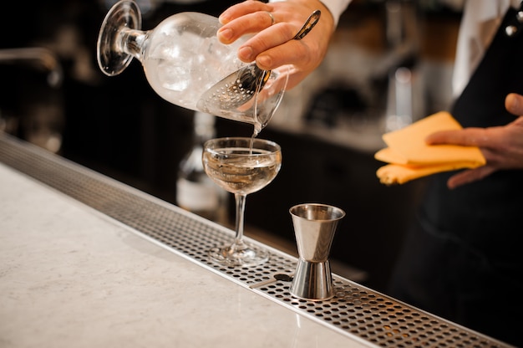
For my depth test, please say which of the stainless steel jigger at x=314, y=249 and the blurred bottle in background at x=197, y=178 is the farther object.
The blurred bottle in background
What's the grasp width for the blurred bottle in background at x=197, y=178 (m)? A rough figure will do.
0.08 meters
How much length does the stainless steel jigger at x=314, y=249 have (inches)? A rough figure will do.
4 inches
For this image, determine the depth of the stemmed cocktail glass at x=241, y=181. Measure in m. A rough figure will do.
1.02 meters
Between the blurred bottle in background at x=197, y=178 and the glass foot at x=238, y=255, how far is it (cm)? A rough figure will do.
37 centimeters
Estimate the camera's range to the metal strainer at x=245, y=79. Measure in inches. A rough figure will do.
40 inches
